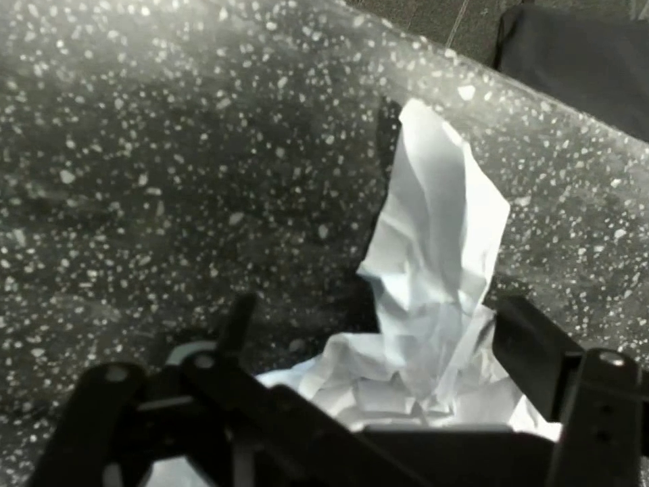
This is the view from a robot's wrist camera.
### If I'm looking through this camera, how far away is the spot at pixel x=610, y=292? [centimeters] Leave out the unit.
18.8

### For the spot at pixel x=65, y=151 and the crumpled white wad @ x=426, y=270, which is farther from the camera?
crumpled white wad @ x=426, y=270

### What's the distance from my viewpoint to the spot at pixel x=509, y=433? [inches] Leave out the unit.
3.9

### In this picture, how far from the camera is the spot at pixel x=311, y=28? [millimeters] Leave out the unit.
135

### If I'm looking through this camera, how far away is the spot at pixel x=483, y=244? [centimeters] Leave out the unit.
15.3

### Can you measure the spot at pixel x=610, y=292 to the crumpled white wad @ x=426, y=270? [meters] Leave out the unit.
0.079

